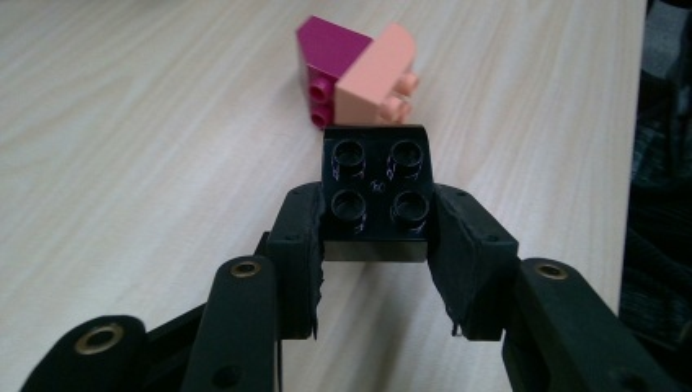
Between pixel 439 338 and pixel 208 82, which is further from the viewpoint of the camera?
pixel 208 82

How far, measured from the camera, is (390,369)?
118 mm

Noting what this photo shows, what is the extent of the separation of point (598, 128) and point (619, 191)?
0.036 metres

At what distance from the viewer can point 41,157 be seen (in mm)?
153

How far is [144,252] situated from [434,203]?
0.358 feet

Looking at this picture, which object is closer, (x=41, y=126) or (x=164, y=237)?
(x=164, y=237)

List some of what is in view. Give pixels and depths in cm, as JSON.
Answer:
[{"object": "black four-stud brick", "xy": [376, 191], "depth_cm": 10.1}, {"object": "table", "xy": [147, 123], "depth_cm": 16.4}]

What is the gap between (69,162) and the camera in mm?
152

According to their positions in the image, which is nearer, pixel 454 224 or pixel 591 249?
pixel 454 224

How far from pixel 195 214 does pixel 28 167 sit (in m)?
0.078

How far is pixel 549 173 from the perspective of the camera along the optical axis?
0.158 meters

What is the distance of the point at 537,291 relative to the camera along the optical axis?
6.4 centimetres

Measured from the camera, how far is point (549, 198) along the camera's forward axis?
6.00 inches

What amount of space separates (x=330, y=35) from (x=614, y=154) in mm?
142

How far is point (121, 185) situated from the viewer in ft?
0.485

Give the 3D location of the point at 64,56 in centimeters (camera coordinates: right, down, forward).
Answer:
(-14.7, -7.3, 18.4)

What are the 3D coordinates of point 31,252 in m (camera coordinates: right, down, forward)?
(-0.118, 0.021, 0.132)

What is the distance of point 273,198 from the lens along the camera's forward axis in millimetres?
147
